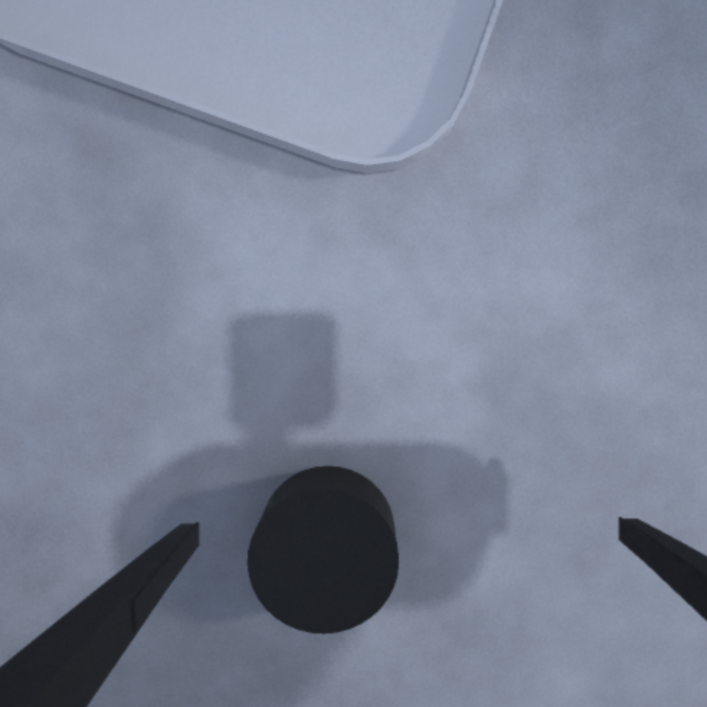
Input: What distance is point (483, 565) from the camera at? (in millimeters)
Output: Roughly 189mm
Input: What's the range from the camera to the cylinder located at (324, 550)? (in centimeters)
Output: Roughly 16.5cm
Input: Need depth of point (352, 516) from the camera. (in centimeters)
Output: Roughly 16.3cm
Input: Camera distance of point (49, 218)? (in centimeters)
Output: Roughly 17.3cm
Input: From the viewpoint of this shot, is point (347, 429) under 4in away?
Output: No
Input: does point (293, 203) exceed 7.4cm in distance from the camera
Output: Yes
